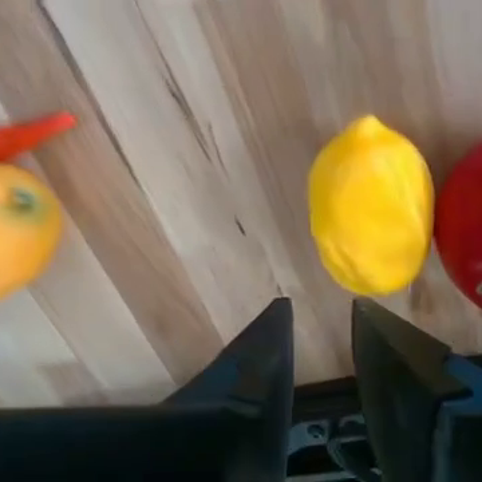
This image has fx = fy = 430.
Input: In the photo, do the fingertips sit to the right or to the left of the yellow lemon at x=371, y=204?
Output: Left.
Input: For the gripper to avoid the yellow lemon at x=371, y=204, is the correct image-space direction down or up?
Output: Down.
